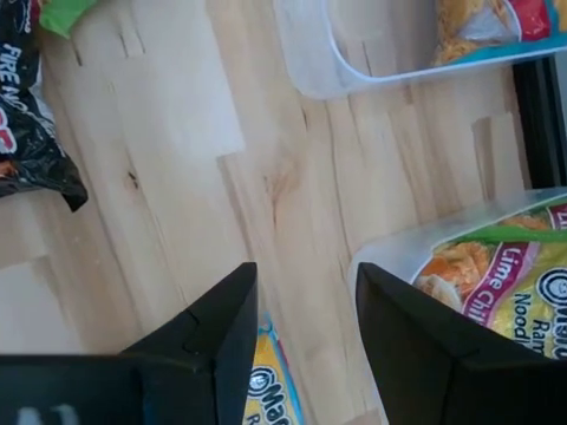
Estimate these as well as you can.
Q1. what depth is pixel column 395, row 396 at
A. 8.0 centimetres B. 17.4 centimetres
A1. A

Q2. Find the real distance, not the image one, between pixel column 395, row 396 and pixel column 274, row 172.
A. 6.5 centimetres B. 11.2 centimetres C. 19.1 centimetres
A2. C

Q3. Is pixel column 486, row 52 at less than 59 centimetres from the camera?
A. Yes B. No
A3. A

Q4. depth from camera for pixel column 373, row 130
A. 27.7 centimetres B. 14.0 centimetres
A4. A

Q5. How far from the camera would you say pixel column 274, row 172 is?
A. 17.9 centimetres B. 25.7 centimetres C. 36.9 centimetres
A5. B

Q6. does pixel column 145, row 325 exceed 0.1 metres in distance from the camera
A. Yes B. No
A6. A

